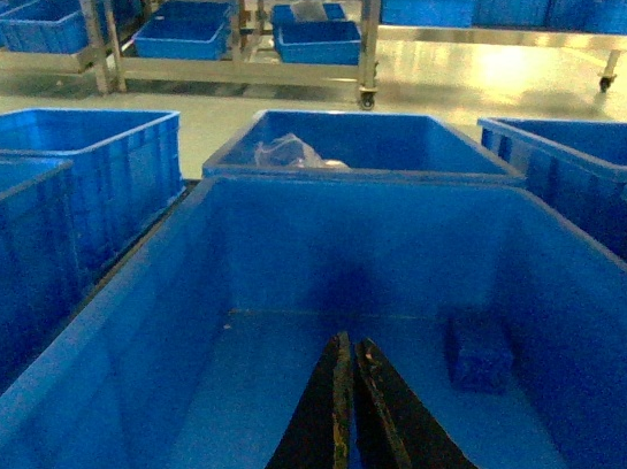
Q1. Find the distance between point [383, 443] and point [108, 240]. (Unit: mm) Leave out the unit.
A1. 642

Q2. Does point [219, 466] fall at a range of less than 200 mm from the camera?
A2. No.

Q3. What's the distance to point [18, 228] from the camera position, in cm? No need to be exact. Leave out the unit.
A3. 42

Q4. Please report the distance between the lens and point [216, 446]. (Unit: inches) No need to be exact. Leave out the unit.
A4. 14

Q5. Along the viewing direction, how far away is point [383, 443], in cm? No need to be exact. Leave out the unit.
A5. 7

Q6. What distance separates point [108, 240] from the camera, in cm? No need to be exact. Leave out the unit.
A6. 64

